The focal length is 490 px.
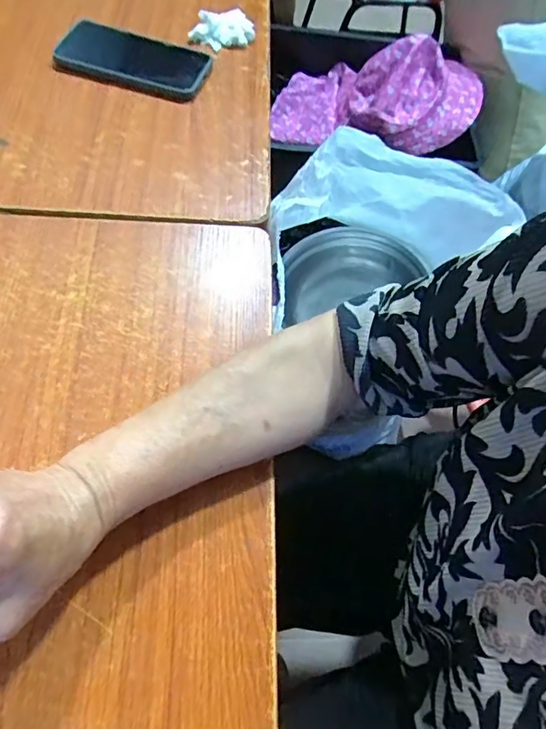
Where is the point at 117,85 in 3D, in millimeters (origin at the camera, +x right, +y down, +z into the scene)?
(-173, -309, 548)

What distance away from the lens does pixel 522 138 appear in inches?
47.08

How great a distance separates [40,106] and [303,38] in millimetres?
1016

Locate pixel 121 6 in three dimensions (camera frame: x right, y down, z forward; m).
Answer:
(-0.200, -0.471, 0.651)

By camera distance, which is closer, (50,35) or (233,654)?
(233,654)

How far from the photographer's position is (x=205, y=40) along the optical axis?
23.75 inches

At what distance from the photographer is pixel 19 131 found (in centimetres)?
50.7

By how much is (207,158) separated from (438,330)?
12.97 inches

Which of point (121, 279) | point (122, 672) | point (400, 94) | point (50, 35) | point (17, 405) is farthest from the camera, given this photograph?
point (400, 94)

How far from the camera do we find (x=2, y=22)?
0.599 meters

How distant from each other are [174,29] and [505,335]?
2.037ft

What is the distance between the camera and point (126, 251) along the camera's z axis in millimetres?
442

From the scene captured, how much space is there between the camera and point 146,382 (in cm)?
38.7

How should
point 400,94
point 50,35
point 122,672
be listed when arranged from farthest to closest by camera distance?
point 400,94
point 50,35
point 122,672

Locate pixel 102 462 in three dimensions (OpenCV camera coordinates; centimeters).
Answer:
(-10.2, 5.9, 29.4)

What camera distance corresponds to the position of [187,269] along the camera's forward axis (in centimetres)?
43.8

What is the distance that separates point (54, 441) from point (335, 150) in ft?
1.326

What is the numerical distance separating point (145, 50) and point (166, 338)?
0.379 meters

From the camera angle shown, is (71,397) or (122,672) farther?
(71,397)

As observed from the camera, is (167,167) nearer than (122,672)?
No

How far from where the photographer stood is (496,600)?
28.1 cm

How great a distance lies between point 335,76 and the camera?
120.8 cm

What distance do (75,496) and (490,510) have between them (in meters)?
0.236
